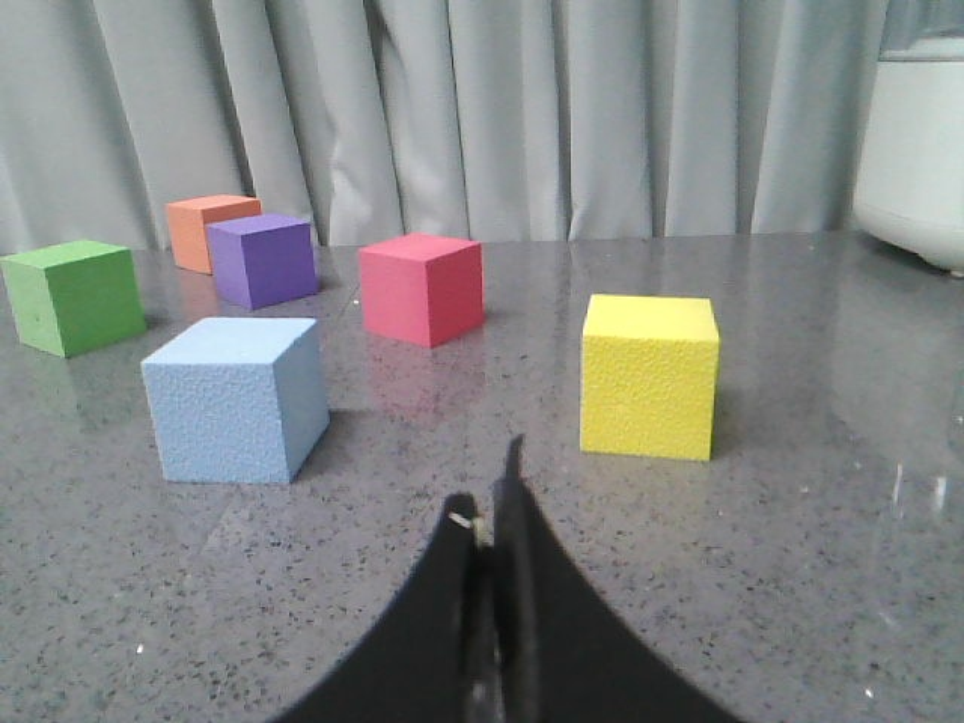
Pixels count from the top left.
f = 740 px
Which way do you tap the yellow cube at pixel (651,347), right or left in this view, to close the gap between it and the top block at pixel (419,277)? left
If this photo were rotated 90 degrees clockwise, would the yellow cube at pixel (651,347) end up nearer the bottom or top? bottom
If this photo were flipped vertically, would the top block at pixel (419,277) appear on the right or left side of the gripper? left
